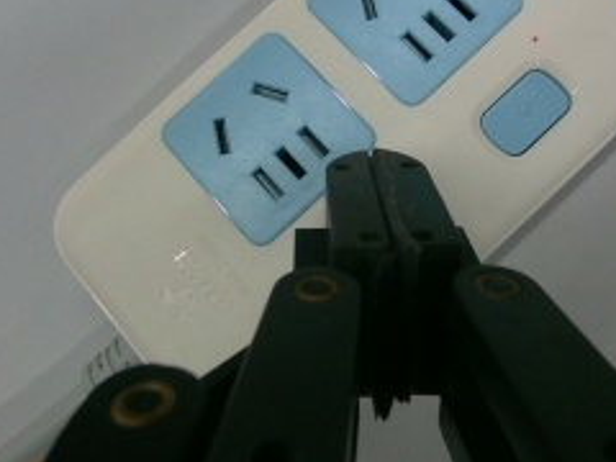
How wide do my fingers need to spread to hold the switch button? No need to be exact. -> 11 millimeters.
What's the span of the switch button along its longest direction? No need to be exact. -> 19 millimeters.
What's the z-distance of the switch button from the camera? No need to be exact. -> 113 millimeters.
